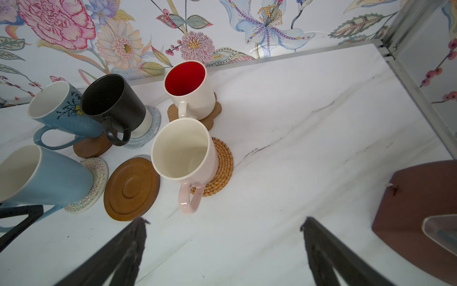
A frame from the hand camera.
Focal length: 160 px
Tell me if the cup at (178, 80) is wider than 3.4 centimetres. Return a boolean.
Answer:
True
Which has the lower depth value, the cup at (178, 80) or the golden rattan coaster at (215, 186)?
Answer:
golden rattan coaster
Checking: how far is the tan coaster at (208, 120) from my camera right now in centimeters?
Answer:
34.3
